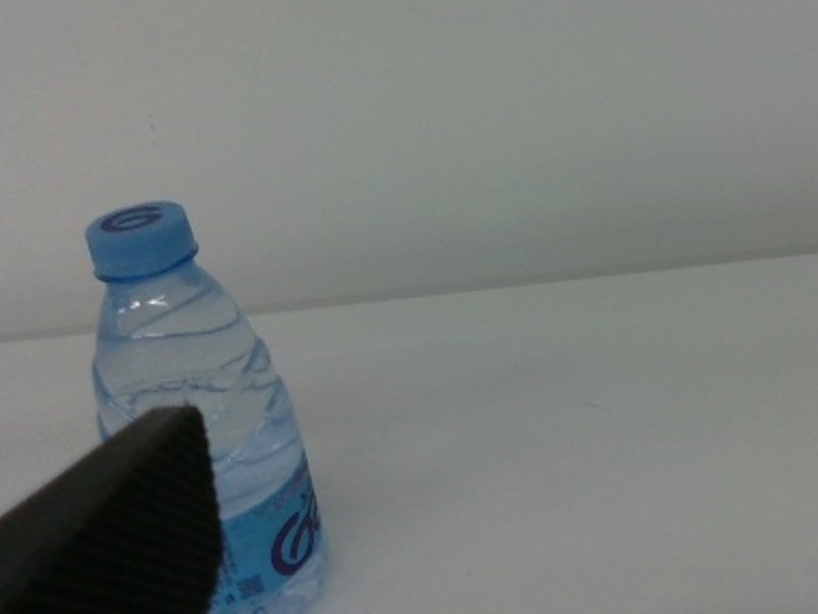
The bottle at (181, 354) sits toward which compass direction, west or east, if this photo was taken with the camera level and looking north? west
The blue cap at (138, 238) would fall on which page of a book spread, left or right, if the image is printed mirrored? right
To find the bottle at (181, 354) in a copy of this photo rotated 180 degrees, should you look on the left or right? right
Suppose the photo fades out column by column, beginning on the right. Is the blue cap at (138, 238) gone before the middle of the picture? no
